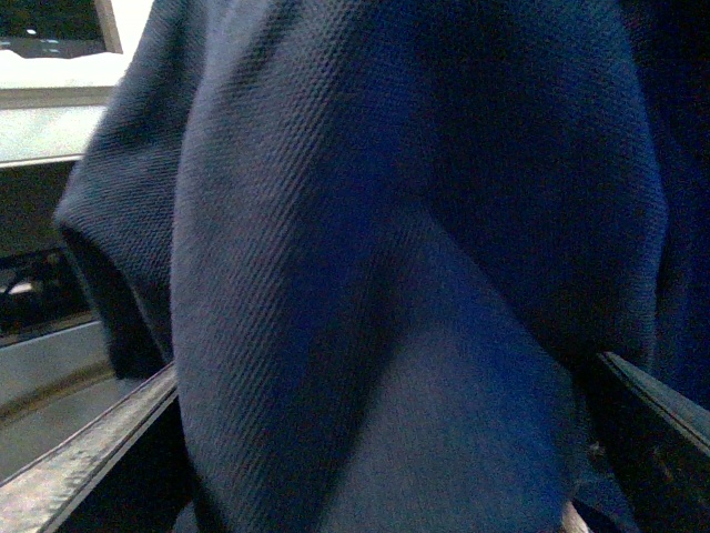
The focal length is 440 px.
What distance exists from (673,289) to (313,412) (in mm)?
89

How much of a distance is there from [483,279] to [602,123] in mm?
33

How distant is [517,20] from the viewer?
0.064m

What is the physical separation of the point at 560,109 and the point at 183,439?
84mm

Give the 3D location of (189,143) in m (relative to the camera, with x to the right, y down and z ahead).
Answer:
(-0.025, -0.020, 0.067)

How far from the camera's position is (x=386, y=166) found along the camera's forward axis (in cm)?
6.7

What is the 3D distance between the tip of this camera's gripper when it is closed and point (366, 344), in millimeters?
28

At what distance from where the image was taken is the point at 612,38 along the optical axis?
2.72 inches

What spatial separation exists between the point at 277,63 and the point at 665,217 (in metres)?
0.073

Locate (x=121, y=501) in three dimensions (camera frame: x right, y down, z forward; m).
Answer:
(-0.034, 0.034, 0.064)

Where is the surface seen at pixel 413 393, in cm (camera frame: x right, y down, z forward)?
(1.0, 2.0, 7.4)

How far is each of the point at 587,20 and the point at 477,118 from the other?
21 mm

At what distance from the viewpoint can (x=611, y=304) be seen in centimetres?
8.9

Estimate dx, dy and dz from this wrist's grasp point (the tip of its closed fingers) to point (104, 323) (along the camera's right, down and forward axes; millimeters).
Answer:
(-68, -9, 2)

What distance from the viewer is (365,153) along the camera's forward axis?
0.063 m

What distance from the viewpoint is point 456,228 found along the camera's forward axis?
8.1 centimetres

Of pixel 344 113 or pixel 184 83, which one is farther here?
pixel 184 83

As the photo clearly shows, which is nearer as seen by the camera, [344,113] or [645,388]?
[344,113]

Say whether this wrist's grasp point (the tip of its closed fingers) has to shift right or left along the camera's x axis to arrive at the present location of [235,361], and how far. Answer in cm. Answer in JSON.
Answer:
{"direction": "left", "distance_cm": 2.7}

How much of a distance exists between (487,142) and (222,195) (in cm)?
4.4

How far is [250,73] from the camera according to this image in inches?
2.42

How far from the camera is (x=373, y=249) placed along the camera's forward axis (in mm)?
72

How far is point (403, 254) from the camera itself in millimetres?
75
